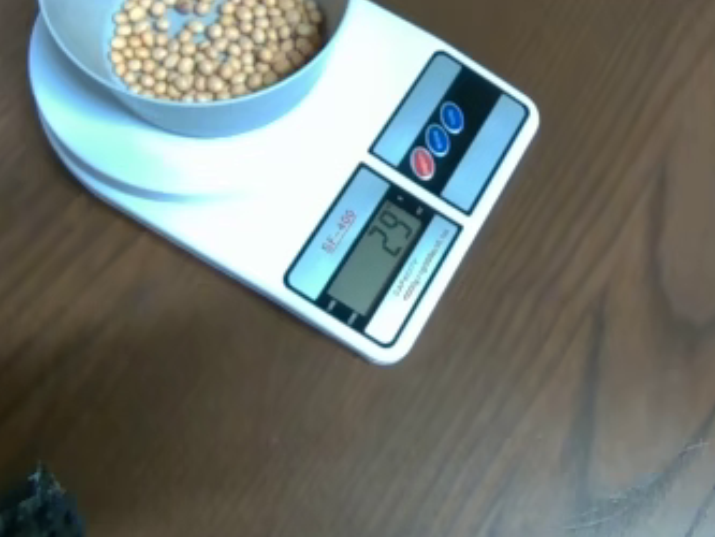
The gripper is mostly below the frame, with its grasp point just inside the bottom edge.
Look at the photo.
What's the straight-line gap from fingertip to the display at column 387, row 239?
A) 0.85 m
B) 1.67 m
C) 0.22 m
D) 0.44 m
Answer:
C)
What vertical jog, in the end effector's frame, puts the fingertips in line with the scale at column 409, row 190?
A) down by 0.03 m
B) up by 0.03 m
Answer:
A)
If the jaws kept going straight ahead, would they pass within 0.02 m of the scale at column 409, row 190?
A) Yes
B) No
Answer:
B)
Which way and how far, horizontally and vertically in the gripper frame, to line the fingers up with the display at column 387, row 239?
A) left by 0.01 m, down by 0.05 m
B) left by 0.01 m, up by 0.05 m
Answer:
A)
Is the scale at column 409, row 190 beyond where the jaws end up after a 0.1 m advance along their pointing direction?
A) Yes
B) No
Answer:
A)
